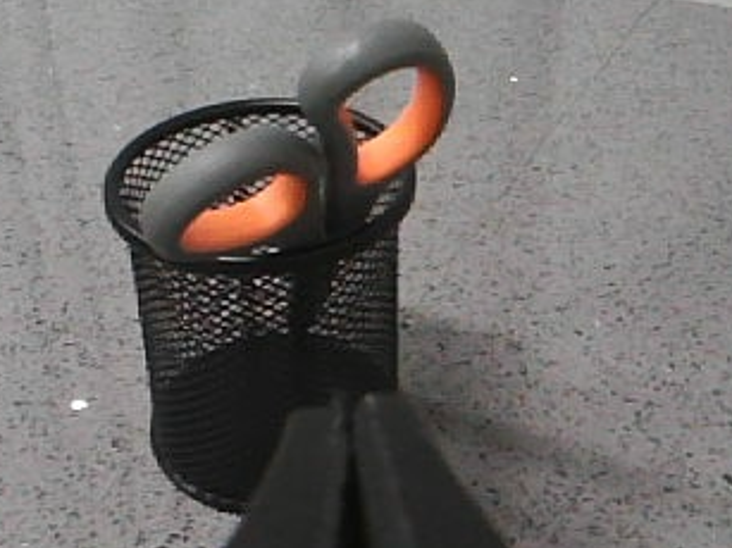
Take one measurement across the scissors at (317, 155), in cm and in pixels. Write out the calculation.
True span: about 7.9 cm
Opposite edges: (183, 261), (446, 55)
Span in pixels = sqrt((446 - 183)^2 + (261 - 55)^2) = 334 px
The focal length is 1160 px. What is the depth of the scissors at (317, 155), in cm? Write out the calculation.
Distance = focal length * true span / span in pixels = 1160 * 7.9 / 334 = 27.4 cm
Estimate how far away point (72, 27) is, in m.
0.670
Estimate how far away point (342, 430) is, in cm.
10.6
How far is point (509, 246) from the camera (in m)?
0.467
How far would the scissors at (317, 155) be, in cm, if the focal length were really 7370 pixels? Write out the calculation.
Distance = focal length * true span / span in pixels = 7370 * 7.9 / 334 = 174.3 cm
